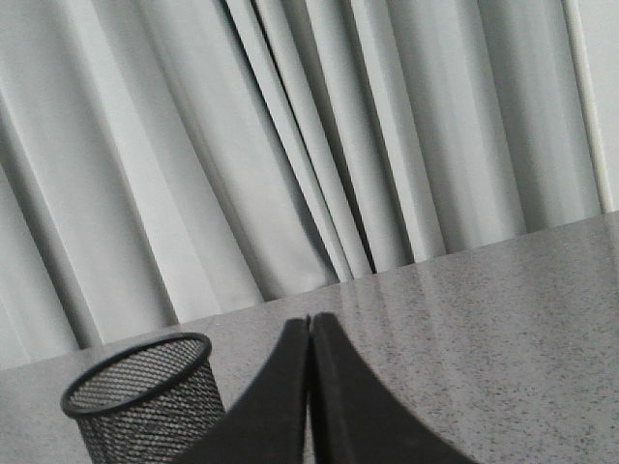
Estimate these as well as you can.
### what depth is the bucket at
Answer in metres. Round it.
The estimated depth of the bucket from the camera is 0.26 metres.

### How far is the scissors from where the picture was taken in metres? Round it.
No scissors in view, so I can't say.

